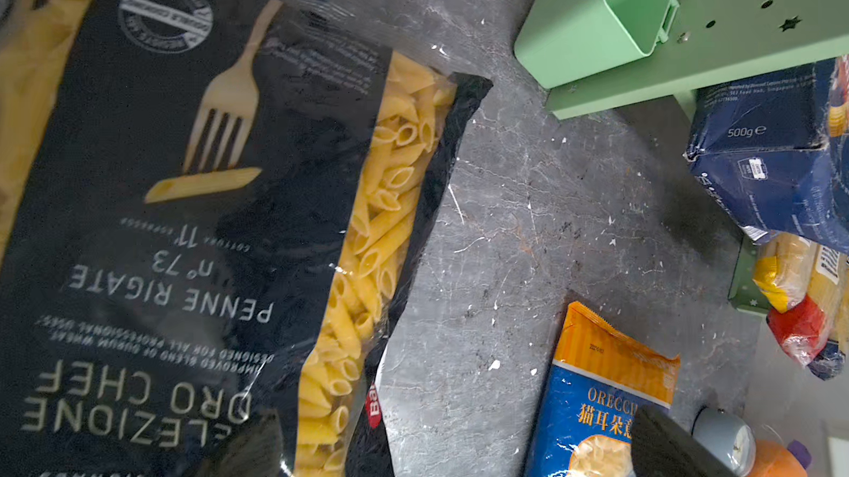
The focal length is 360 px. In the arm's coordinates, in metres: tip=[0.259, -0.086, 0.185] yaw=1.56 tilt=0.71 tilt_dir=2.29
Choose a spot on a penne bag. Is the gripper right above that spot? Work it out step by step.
Penne bag: pixel (203, 168)
Going straight down, the gripper lands at: (350, 340)
Gap right in the image ≈ -0.056 m
Gap up in the image ≈ 0.072 m
Image right, in the arm's axes = (cos(yaw), sin(yaw)) = (cos(1.56), sin(1.56)) = (0.011, 1.000)
Image up, in the arm's axes = (-sin(yaw), cos(yaw)) = (-1.000, 0.011)
Move = gap right * image right + gap up * image up = -0.056 * (0.011, 1.000) + 0.072 * (-1.000, 0.011) = (-0.073, -0.055) m
New position = tip + move = (0.259, -0.086) + (-0.073, -0.055) = (0.186, -0.141) m
Distance to move = sqrt((-0.073)^2 + (-0.055)^2) = 0.091 m
Lined up (within 0.02 m)? 0.091 >= 0.02, so no
